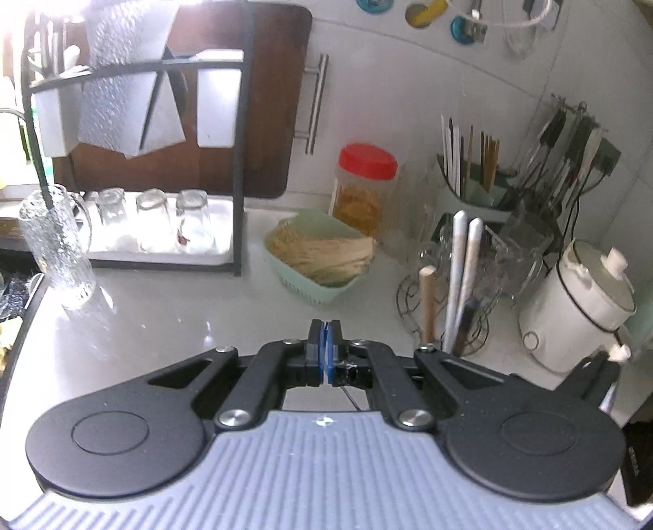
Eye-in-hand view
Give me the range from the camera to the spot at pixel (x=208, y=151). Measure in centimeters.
39.9 centimeters.
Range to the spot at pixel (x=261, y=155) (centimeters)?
42.4 centimeters.
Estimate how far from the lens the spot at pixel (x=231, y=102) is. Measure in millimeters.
282 millimeters.
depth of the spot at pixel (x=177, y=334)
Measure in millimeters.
350 millimeters.
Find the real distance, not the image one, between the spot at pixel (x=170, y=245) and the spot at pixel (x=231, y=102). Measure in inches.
9.9 inches.
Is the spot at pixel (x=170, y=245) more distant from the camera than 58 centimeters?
No.
